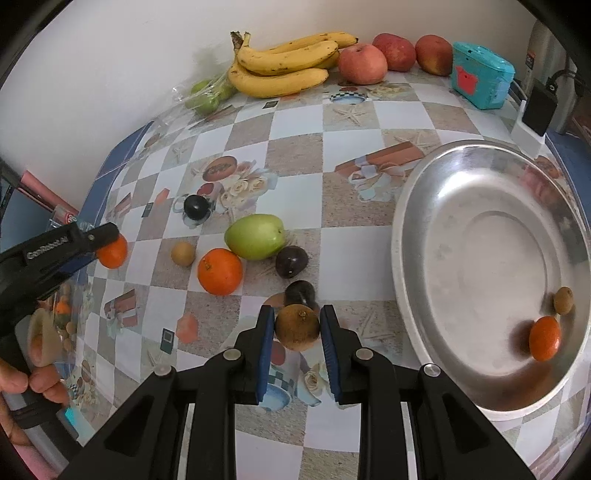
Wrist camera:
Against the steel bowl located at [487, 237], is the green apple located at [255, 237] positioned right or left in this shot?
left
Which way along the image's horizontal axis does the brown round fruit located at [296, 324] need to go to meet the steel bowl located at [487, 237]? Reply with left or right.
right
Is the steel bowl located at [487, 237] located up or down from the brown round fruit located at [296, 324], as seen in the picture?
up
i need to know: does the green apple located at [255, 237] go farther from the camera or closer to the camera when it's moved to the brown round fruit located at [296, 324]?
closer
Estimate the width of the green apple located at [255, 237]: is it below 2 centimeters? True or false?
False.
